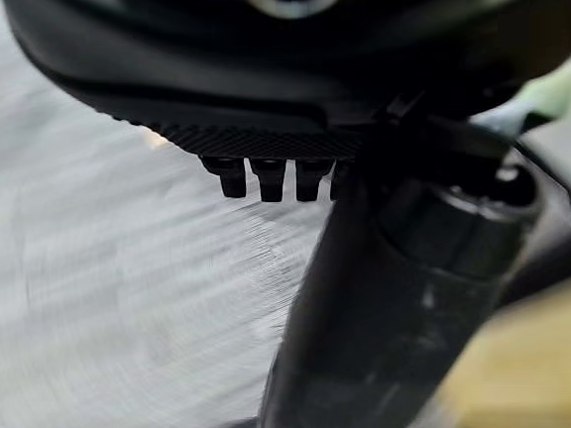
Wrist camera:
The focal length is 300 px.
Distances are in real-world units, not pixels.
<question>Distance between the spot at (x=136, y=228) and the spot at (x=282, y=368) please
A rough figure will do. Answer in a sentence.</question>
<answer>Measured point to point, the spot at (x=136, y=228) and the spot at (x=282, y=368) are 71cm apart.</answer>
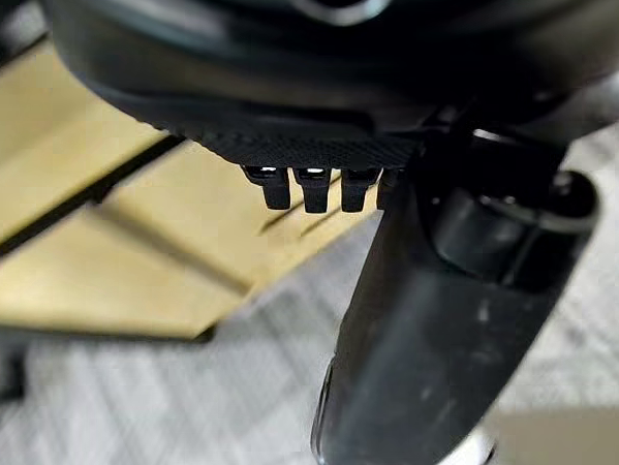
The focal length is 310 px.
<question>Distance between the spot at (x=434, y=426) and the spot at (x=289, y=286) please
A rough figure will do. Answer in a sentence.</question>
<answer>Measured point to point, the spot at (x=434, y=426) and the spot at (x=289, y=286) are 57cm apart.</answer>
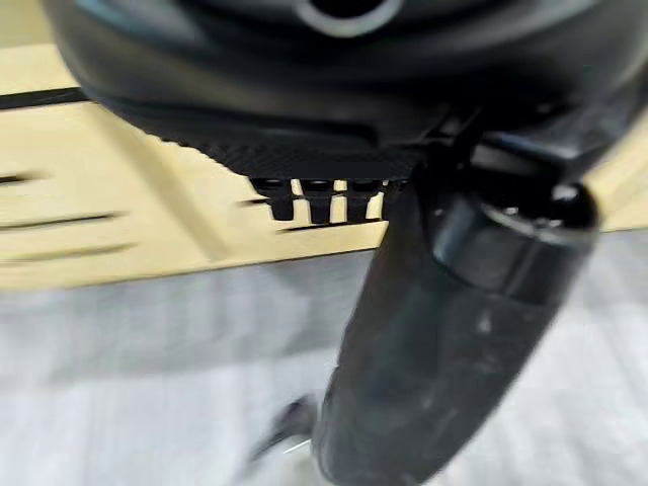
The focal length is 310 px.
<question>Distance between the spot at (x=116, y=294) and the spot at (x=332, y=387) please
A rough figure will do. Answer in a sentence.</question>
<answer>Measured point to point, the spot at (x=116, y=294) and the spot at (x=332, y=387) are 75cm apart.</answer>
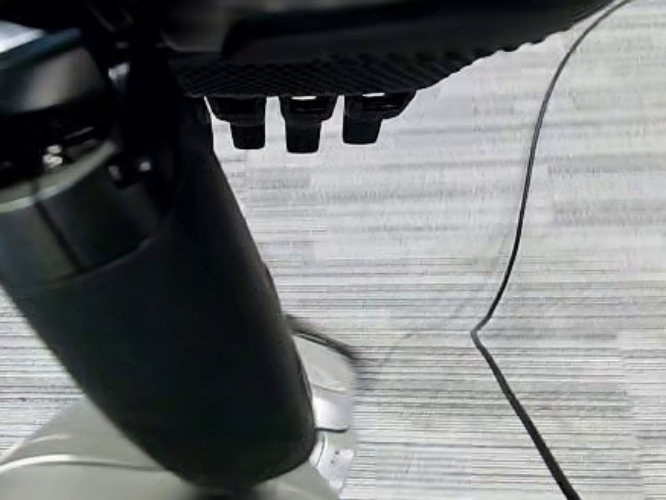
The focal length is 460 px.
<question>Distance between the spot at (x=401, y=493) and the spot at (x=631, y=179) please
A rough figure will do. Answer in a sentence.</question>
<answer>Measured point to point, the spot at (x=401, y=493) and the spot at (x=631, y=179) are 54cm apart.</answer>
